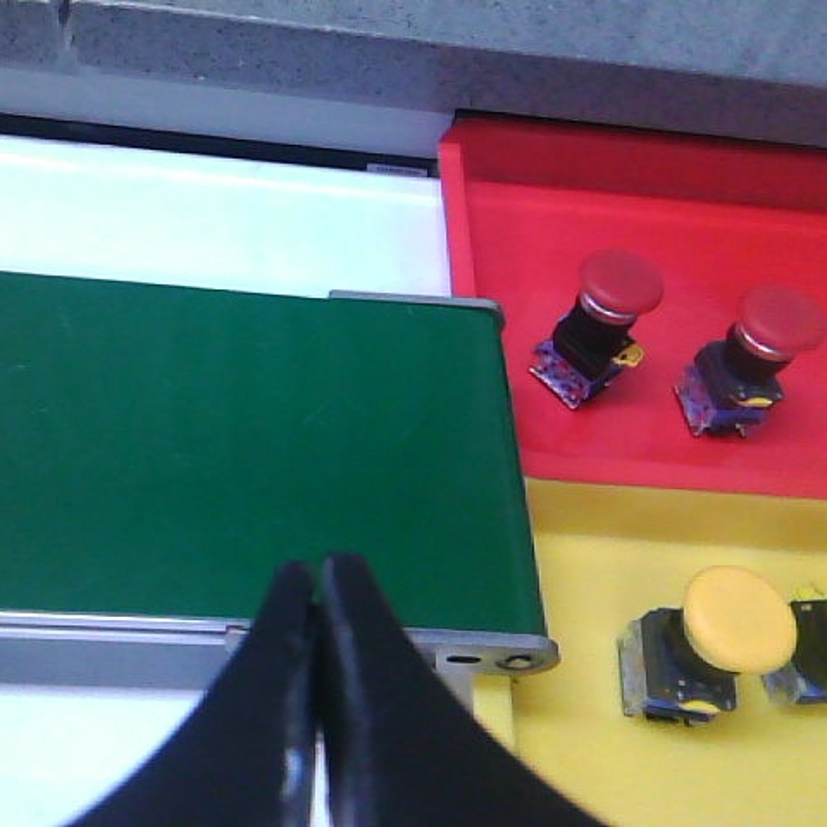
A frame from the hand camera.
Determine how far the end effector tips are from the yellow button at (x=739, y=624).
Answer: 22.4 centimetres
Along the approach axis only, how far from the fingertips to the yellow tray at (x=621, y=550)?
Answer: 23.9 centimetres
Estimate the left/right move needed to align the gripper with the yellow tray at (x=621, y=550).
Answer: right 13.3 centimetres
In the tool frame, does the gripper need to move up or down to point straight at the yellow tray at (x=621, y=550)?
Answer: down
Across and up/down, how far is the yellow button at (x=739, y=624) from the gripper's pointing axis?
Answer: right 13.8 centimetres; down 10.2 centimetres
